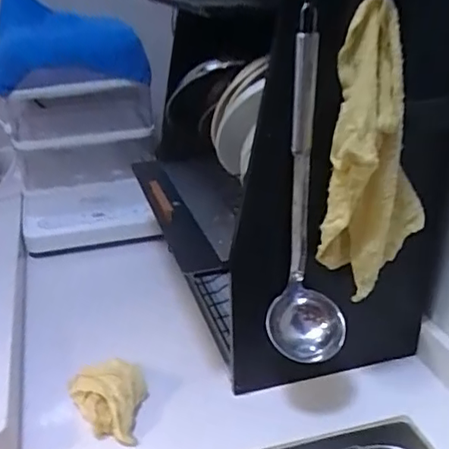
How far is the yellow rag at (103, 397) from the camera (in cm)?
65.8
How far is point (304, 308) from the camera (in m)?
0.545
